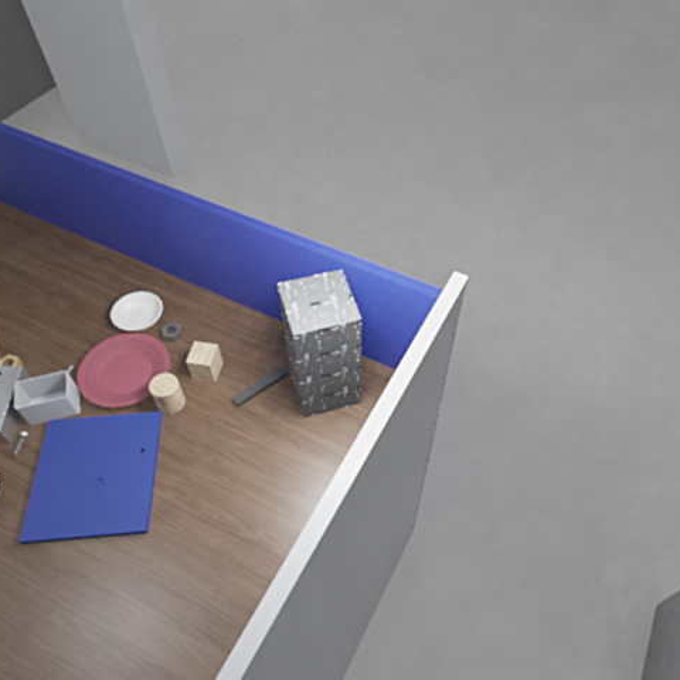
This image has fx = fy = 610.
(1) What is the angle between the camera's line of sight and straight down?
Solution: 37°.
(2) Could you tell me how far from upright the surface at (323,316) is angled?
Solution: 90°.
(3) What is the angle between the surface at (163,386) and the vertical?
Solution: 89°.
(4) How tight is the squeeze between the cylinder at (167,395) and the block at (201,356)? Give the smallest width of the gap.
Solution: 33mm.
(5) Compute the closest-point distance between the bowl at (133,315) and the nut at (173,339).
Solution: 19mm.
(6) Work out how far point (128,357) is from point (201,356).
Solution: 161mm.
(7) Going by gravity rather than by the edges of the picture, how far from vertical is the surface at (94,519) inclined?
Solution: 90°.
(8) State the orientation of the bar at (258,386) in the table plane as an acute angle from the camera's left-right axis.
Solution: 38°.
